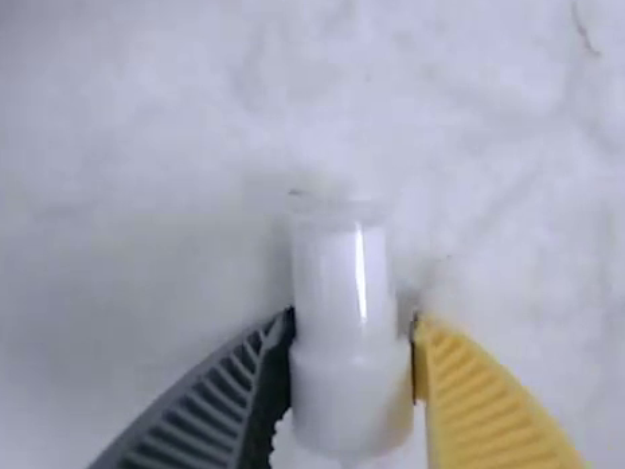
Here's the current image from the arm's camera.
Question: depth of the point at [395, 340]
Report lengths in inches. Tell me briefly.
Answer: Looks like 4.6 in.

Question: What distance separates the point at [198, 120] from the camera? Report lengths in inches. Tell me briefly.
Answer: Close to 4.7 in.

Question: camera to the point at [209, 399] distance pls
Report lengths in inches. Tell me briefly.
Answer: Depth: 4.0 in.

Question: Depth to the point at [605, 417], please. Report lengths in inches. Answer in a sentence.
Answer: It's about 5.4 in away.

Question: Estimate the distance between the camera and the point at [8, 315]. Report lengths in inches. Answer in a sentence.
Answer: Its depth is about 5.3 in.

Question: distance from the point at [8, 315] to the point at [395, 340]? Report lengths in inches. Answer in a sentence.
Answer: It comes to 3.3 in.

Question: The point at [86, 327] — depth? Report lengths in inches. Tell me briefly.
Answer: Depth: 5.3 in.

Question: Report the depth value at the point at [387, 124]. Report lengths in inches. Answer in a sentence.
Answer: The camera is 4.7 in from the point at [387, 124].

